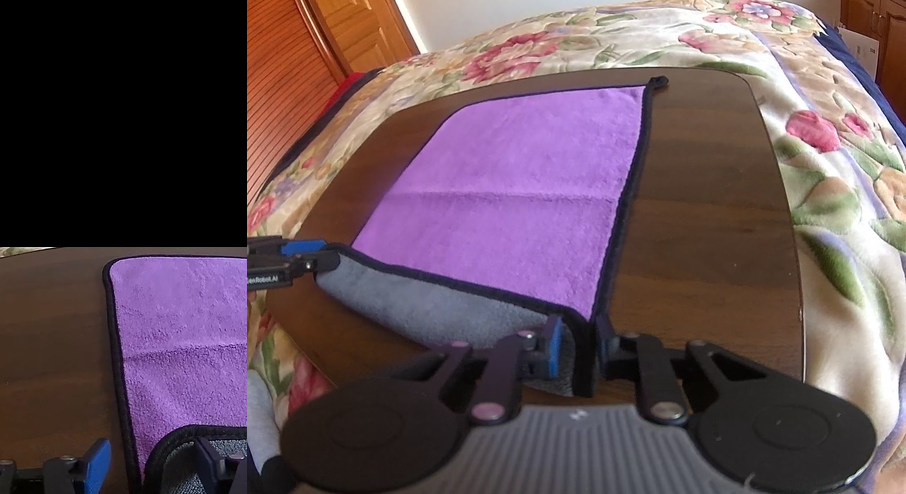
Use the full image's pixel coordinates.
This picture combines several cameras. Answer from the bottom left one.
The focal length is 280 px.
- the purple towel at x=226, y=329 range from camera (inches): 10.4
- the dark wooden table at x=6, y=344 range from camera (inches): 10.4
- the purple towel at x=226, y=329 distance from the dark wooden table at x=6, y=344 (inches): 8.6
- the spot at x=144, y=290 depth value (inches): 12.2
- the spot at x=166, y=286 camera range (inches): 12.4
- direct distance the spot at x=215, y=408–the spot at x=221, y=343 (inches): 2.9
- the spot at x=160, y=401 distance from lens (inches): 8.3
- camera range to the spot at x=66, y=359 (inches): 9.7
